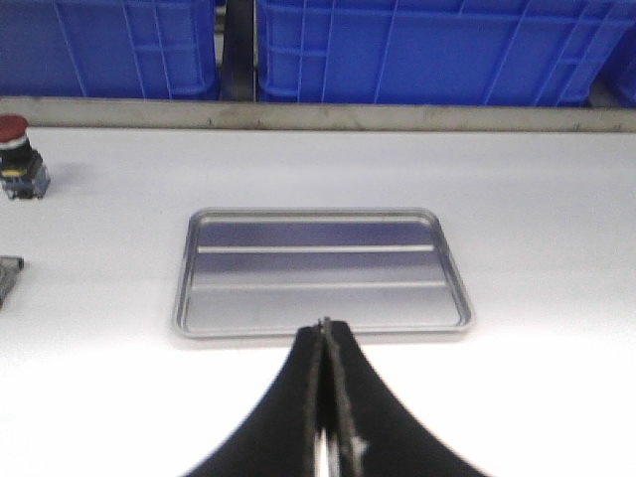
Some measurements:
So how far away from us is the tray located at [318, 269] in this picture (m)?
0.425
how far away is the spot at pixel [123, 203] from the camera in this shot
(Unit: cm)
47.5
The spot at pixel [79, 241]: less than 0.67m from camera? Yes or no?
yes
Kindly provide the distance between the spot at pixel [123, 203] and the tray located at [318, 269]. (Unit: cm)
20.3
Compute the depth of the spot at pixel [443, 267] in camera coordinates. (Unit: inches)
17.2
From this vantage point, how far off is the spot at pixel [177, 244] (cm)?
43.9
